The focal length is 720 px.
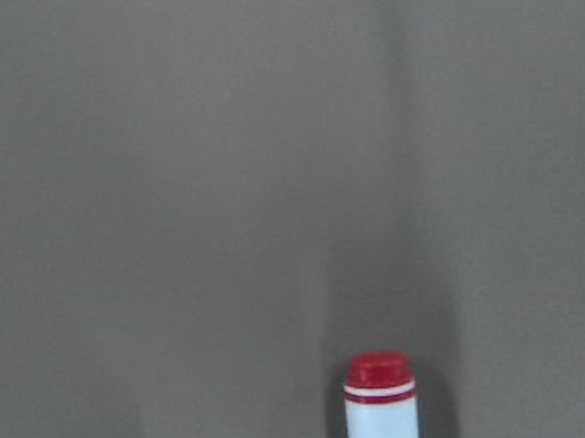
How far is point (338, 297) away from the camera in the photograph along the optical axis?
16.9 cm

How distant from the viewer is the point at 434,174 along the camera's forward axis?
167 mm

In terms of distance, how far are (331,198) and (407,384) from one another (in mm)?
46

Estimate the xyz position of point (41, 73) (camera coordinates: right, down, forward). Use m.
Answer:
(-0.060, -0.035, 0.169)

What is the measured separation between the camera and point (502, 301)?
0.170 m

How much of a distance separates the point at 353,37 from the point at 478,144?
0.129 feet

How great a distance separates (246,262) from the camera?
0.552 ft

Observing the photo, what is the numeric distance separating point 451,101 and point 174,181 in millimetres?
68

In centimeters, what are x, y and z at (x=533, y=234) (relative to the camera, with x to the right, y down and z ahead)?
(5.7, 0.4, 16.9)

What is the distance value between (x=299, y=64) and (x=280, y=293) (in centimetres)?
5.4

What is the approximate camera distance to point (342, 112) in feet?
0.553

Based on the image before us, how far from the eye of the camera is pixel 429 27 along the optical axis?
0.558 ft

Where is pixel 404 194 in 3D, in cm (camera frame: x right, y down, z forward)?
(2.6, -0.6, 16.7)

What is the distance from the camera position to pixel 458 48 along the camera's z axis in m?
0.170

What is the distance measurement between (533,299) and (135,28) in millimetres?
114

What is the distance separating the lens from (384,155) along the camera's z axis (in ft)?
0.549

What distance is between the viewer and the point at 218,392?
0.173 metres
